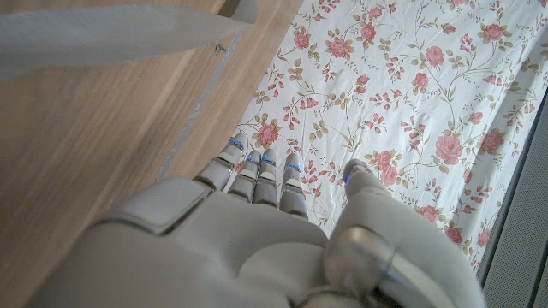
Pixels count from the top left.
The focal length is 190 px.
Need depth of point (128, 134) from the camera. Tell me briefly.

Maybe 17.8 cm.

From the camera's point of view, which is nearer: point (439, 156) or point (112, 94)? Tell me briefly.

Point (112, 94), I think.

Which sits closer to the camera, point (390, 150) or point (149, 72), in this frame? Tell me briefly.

Looks like point (149, 72).

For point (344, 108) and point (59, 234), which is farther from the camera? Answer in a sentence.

I think point (344, 108).

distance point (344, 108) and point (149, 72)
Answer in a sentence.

It's about 53.1 cm.

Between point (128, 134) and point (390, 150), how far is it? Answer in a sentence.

My estimate is 63.8 cm.

